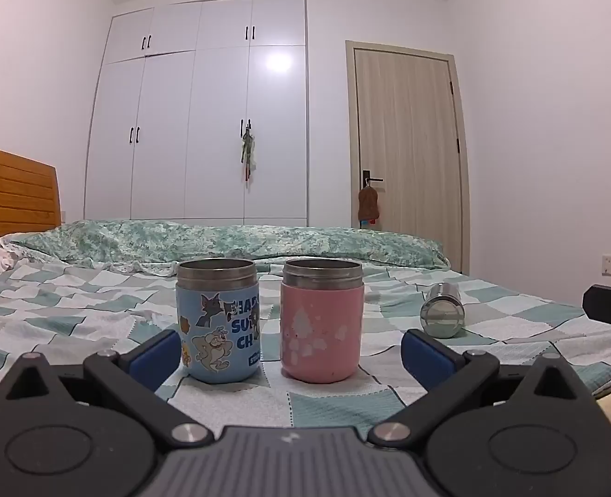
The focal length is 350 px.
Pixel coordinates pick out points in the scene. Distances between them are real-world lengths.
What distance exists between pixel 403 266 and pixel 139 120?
217.7cm

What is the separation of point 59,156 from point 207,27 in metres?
1.508

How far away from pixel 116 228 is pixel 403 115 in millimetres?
2062

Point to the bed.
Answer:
[62,309]

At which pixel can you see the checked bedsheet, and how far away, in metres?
(331, 406), 0.245 metres

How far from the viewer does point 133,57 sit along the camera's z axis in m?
2.248

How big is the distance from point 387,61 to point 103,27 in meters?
2.401

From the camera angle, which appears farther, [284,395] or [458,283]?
[458,283]

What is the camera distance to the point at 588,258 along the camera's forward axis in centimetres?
124.3

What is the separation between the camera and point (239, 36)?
2289mm

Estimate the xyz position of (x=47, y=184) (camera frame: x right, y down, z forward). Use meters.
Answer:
(-1.611, -0.402, 1.706)

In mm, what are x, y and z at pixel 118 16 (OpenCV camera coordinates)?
(-1634, -2050, 2222)

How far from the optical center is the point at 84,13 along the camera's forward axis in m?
1.818

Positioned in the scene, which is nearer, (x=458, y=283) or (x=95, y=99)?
(x=458, y=283)

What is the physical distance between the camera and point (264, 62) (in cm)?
230.5

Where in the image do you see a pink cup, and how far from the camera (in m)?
[322, 320], 0.308 m

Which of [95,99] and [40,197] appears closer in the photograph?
[40,197]

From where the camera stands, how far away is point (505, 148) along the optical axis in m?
1.932

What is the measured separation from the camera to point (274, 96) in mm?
2317

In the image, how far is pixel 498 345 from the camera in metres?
0.370

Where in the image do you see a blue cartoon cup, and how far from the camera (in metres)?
[218, 320], 0.295 metres

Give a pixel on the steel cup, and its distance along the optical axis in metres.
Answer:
[442,311], 0.441 metres
